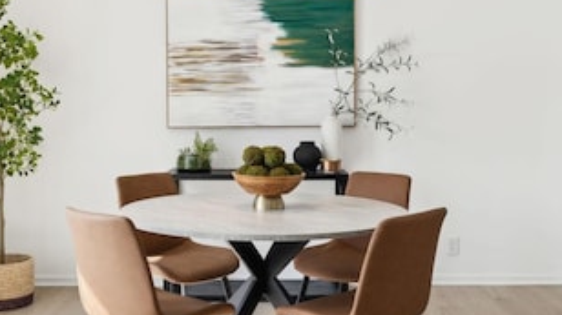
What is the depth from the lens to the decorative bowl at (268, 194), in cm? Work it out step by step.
Edges: (233, 177), (303, 178)
Real size parallel to the image plane ≈ 29.6 cm
Size in pixels = √((303 - 233)² + (178 - 177)²) = 70 px
Focal length ≈ 730 px
Depth = focal length × real size / size in pixels = 730 × 29.6 / 70 = 308.7 cm
